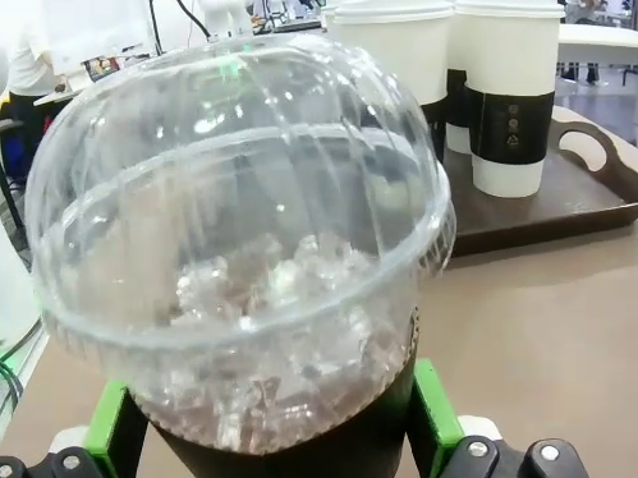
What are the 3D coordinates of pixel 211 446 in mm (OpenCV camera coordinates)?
(-25, 48, 99)

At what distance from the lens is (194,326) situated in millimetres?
87

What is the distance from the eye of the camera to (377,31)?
31.4 centimetres

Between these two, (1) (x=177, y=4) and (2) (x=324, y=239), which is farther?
(1) (x=177, y=4)

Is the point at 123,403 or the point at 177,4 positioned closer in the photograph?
the point at 123,403

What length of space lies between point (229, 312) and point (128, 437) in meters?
0.066

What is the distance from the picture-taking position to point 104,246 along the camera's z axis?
3.46 inches

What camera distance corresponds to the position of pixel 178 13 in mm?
2102

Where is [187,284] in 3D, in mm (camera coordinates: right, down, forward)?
(-27, 9, 91)

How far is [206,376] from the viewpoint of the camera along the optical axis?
90mm

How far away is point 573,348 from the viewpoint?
23.1 cm

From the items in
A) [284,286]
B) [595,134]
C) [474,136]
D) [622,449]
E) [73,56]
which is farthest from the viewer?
[73,56]

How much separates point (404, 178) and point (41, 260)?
3.08 inches

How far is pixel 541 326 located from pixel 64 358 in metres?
0.308

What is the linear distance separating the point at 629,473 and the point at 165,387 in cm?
19.9

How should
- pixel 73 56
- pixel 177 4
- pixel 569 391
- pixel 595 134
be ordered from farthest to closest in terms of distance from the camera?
pixel 177 4
pixel 73 56
pixel 595 134
pixel 569 391

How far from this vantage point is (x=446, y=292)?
0.963 feet

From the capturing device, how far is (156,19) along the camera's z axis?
2.104 meters

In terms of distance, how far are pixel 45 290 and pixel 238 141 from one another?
5.0 cm

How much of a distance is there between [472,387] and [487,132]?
0.218 m

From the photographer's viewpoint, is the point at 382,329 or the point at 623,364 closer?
the point at 382,329

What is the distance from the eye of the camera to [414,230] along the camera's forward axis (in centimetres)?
9.7

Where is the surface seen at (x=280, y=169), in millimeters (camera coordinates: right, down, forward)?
(-8, -14, 94)
